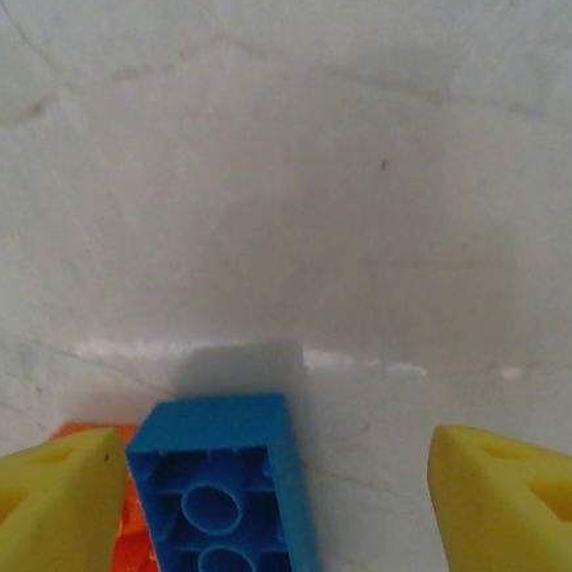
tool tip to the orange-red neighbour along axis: 1.6cm
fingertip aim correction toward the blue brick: 1.1cm left / 1.5cm down
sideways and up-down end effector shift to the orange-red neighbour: 3.5cm left / 4.9cm down
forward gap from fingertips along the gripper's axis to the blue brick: 0.6cm
